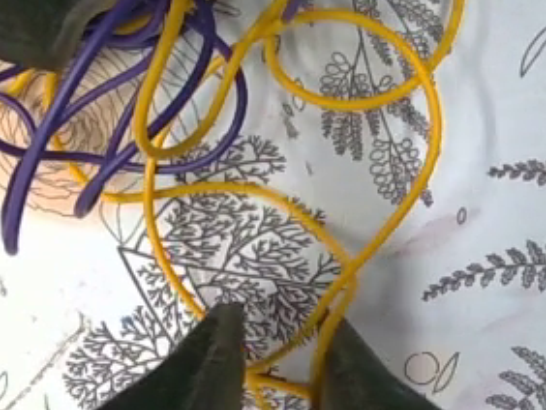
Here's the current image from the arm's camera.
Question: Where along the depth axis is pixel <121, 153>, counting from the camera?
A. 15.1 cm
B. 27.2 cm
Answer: A

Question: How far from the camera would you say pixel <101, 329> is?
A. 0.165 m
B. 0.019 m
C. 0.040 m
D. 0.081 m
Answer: A

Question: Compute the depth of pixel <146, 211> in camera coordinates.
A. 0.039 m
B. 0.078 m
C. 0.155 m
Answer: C

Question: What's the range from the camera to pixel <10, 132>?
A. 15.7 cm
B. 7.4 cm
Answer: A

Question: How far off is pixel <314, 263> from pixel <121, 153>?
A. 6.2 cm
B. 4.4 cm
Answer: B

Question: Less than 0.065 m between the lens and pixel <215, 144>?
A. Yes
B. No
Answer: B

